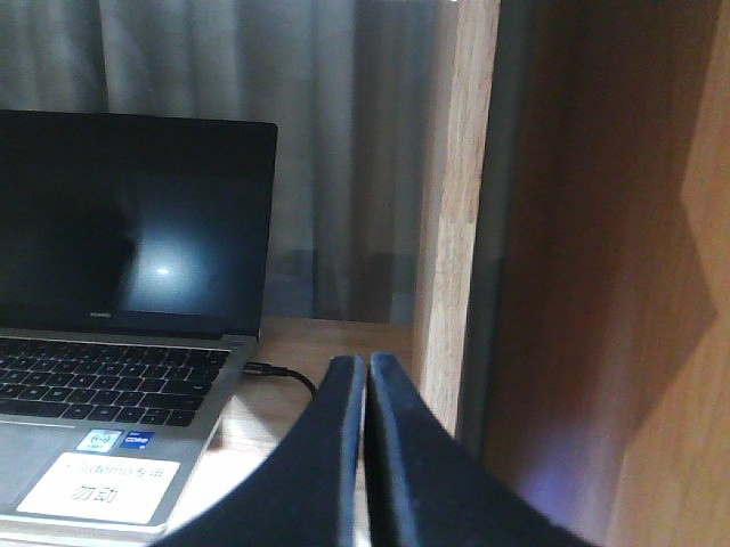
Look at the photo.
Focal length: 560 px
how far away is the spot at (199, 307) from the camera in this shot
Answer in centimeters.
54.6 cm
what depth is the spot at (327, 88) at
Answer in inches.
25.0 in
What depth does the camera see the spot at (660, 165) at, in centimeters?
35.7 cm
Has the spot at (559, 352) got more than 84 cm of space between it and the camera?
No
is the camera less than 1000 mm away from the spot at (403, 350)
Yes
